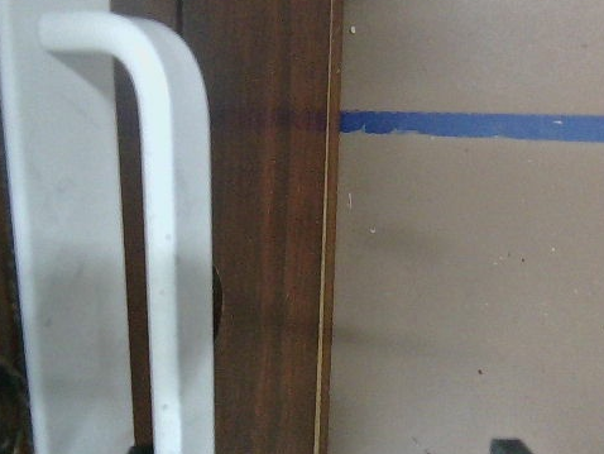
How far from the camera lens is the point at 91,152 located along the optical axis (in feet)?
0.418

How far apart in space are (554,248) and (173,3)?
0.556ft

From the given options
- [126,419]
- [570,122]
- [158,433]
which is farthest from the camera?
[570,122]

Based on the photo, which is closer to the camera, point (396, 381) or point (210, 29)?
point (210, 29)

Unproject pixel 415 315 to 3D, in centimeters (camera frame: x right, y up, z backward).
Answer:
(5.1, -4.0, -26.8)

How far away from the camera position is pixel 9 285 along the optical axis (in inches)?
4.65

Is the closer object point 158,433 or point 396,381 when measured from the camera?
point 158,433

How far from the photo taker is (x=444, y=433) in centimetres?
27.0

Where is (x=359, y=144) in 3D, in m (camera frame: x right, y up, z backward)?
(0.026, 0.037, -0.266)

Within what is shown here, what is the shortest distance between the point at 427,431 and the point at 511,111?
0.148m

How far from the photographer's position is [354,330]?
0.926 ft

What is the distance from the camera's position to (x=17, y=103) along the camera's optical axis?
11.1cm

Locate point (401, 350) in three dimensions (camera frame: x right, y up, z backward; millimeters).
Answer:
(46, -58, -273)

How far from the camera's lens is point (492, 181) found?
0.798ft

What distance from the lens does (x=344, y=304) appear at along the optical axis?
0.282 m

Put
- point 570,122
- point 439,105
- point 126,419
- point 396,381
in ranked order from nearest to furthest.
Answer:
point 126,419
point 570,122
point 439,105
point 396,381

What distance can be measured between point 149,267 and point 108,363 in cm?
4.0

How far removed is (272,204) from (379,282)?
0.251ft

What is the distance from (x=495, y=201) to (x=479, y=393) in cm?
8.5

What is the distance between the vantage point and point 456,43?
0.790 ft

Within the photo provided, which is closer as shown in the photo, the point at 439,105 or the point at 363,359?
the point at 439,105

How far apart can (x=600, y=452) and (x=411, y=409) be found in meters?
0.079

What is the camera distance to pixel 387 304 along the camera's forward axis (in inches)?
10.73
